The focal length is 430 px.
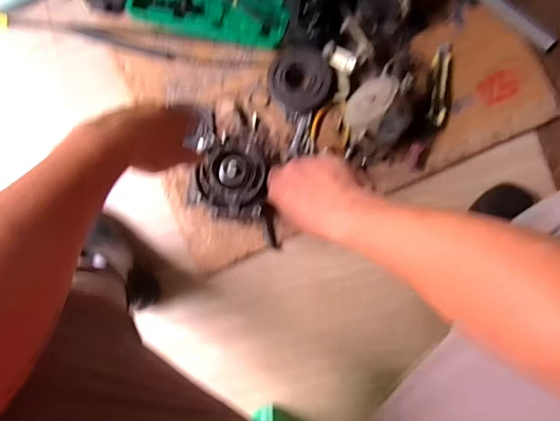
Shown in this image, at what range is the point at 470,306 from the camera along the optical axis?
0.283 m

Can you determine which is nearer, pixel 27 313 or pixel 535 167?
pixel 27 313

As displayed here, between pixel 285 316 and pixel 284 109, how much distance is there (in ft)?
1.240

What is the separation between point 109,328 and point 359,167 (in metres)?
0.510

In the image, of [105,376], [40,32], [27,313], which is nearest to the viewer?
[27,313]

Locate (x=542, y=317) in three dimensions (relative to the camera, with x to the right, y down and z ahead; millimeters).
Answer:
(148, 60, 240)

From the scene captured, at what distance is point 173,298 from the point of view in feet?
2.542

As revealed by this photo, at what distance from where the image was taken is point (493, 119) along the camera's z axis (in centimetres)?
74.3

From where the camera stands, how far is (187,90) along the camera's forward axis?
80.3 cm

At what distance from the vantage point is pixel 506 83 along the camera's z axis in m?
0.747

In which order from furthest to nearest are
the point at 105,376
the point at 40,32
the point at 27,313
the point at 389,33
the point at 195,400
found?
1. the point at 40,32
2. the point at 389,33
3. the point at 195,400
4. the point at 105,376
5. the point at 27,313

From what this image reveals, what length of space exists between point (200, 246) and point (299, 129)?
0.904 feet

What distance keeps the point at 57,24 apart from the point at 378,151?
67.6 centimetres

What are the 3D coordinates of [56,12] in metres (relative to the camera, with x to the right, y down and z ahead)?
(-0.444, -0.393, 0.849)

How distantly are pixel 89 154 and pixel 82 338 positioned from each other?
0.146m

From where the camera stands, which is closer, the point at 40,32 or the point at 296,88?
the point at 296,88

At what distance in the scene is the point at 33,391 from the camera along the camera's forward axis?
29.8cm

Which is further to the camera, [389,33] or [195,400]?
[389,33]

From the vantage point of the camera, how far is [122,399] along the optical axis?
35.5 centimetres

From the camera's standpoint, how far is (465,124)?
74.4cm

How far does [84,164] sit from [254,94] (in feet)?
1.655

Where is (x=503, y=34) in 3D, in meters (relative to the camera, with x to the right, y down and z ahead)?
(0.398, -0.313, 0.752)

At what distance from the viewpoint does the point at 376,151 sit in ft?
2.460
